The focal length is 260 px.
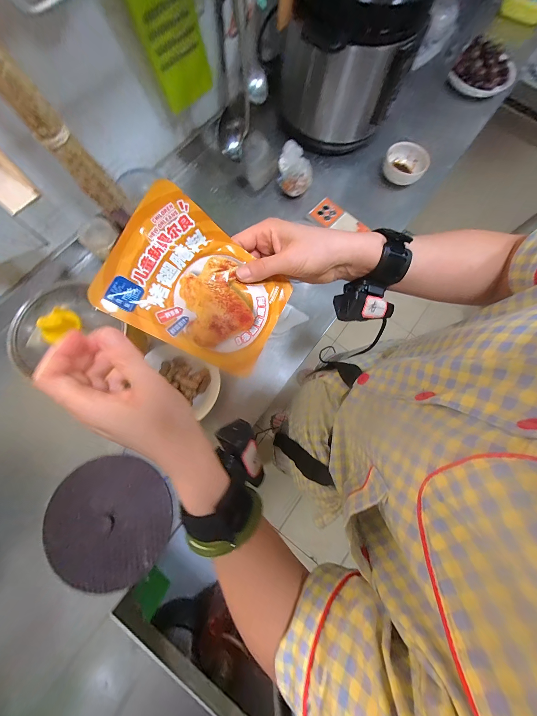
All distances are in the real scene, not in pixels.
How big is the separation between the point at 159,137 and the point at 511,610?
790 mm

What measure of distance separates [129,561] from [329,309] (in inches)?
22.66

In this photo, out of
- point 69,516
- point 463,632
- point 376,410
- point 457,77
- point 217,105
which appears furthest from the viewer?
point 457,77

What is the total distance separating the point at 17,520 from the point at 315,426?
0.620m

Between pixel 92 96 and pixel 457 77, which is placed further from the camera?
pixel 457 77

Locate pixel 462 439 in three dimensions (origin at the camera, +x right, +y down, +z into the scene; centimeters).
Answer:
(12.2, 5.2, 16.3)

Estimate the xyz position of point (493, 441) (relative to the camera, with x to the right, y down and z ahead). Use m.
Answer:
(0.127, 0.047, 0.146)

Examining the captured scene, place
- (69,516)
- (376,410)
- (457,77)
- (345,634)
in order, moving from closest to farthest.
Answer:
1. (345,634)
2. (376,410)
3. (69,516)
4. (457,77)

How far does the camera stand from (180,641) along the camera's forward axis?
460 millimetres

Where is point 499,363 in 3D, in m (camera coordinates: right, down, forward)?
(0.158, 0.004, 0.177)

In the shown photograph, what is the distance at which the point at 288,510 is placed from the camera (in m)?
1.107

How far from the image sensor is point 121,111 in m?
0.472

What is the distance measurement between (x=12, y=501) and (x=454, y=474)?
2.506ft

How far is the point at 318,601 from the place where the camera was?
0.216 m

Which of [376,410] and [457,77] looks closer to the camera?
[376,410]

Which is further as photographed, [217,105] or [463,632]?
[217,105]

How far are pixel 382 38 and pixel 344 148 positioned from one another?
0.188 meters

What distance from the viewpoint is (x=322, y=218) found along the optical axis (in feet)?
1.956

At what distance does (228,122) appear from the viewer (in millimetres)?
551

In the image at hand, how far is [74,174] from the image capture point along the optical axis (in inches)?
14.40

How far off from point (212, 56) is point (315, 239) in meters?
0.524

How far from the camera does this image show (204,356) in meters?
0.243

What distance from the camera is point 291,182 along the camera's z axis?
57.3 cm
